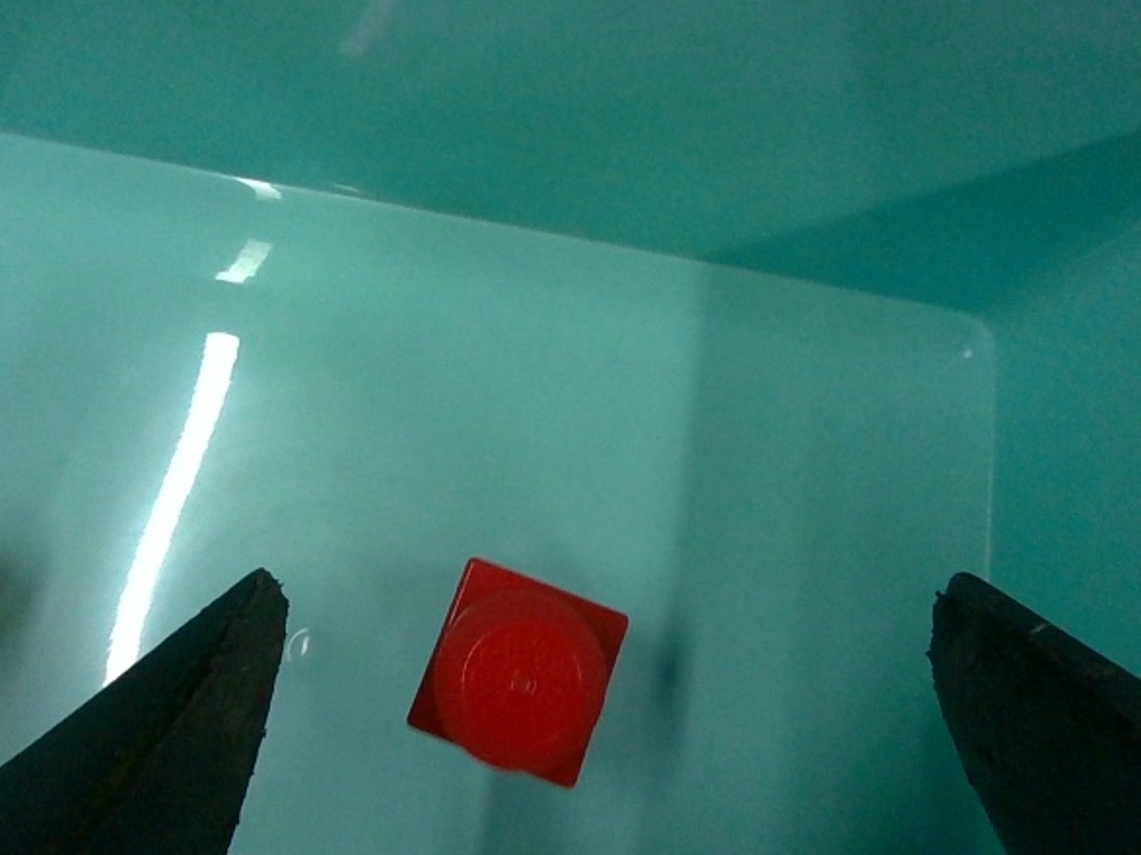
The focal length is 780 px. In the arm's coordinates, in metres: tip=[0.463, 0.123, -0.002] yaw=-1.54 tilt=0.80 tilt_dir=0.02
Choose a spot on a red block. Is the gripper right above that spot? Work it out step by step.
Red block: at (519, 669)
Spot straight below the gripper: (583, 592)
Offset right in the image ≈ -0.009 m
Offset up in the image ≈ -0.013 m
Image right, in the arm's axes = (cos(yaw), sin(yaw)) = (cos(-1.54), sin(-1.54)) = (0.031, -1.000)
Image up, in the arm's axes = (-sin(yaw), cos(yaw)) = (1.000, 0.031)
Move = offset right × image right + offset up × image up = -0.009 × (0.031, -1.000) + (-0.013) × (1.000, 0.031) = (-0.013, 0.009) m
New position = tip + move = (0.463, 0.123) + (-0.013, 0.009) = (0.450, 0.132) m
Distance to move = √((-0.013)² + 0.009²) = 0.016 m
Lined up (within 0.02 m)? 0.016 < 0.02, so yes
